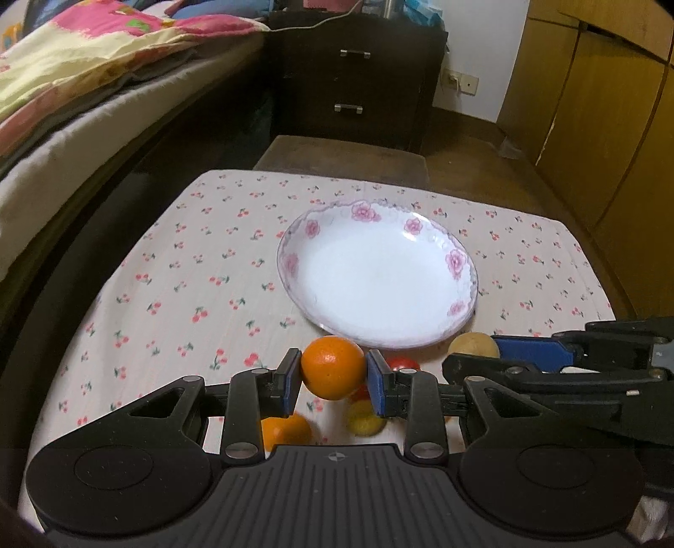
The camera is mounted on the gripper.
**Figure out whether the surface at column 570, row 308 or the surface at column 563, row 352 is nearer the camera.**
The surface at column 563, row 352.

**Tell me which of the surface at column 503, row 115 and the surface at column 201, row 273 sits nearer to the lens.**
The surface at column 201, row 273.

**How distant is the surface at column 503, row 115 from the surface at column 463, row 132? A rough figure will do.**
Around 22cm.

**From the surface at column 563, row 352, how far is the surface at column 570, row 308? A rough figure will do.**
Around 24cm.

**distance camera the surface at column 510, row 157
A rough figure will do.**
Around 116cm.

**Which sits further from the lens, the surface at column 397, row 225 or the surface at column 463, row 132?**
The surface at column 463, row 132.

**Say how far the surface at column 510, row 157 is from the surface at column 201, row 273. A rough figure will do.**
Around 137cm.

